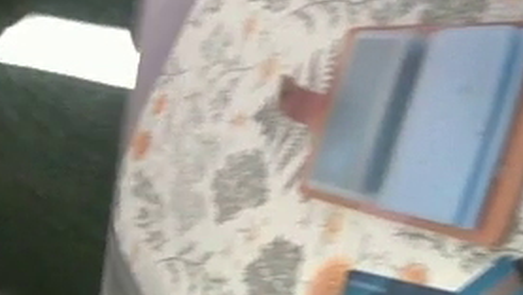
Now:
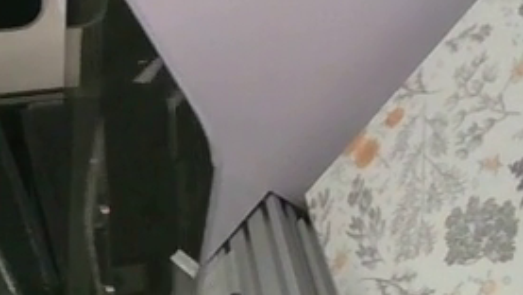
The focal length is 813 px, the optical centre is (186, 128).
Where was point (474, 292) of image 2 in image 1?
[242, 241]
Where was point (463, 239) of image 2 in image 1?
[227, 196]
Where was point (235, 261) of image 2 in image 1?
hidden
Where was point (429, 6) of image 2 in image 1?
out of view
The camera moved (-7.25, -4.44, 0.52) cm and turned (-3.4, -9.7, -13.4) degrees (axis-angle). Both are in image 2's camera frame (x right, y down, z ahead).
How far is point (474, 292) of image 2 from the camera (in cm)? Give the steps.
Match in image 1: (242, 241)
Lens distortion: small
With the camera's turn undone = (242, 241) rotated by (3.4, 9.7, 13.4) degrees = (358, 221)
Parallax in x = 358 − 474 = -116 px
Pixels from centre = 358 − 186 = 172 px
Depth = (focal length × move right − pixels from centre × move ahead) ÷ parallax = (813 × (-7.25) − 172 × 0.52) ÷ (-116) = (-5894.25 − 89.44) ÷ (-116) = -5983.69 ÷ (-116) = 51.6 cm
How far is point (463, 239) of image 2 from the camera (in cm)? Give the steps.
Match in image 1: (227, 196)
Lens distortion: small
With the camera's turn undone = (227, 196) rotated by (3.4, 9.7, 13.4) degrees = (354, 173)
Parallax in x = 354 − 463 = -109 px
Pixels from centre = 354 − 186 = 168 px
Depth = (focal length × move right − pixels from centre × move ahead) ÷ parallax = (813 × (-7.25) − 168 × 0.52) ÷ (-109) = (-5894.25 − 87.36) ÷ (-109) = -5981.61 ÷ (-109) = 54.9 cm
